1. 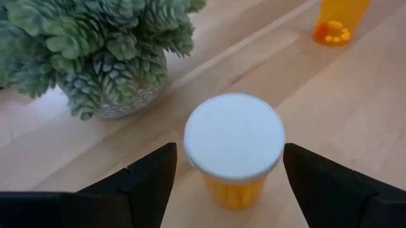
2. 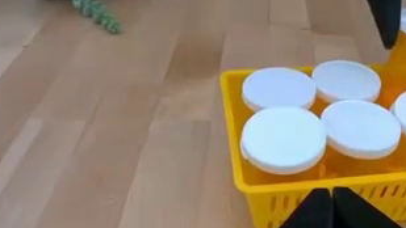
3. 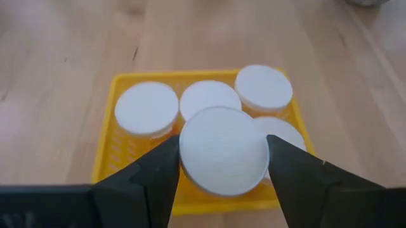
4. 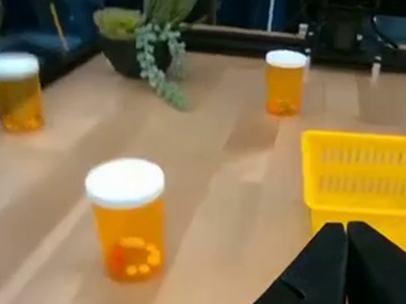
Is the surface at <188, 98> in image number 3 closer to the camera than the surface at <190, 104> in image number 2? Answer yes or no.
yes
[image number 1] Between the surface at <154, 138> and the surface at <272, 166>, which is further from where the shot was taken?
surface at <154, 138>
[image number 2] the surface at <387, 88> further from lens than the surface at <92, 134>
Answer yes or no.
no
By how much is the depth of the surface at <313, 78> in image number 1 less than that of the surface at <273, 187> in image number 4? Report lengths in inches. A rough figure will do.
8
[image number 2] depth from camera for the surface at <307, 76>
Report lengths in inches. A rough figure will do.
12
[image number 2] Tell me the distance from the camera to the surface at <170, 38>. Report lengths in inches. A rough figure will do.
18
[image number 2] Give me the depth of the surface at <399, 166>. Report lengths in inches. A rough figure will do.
9
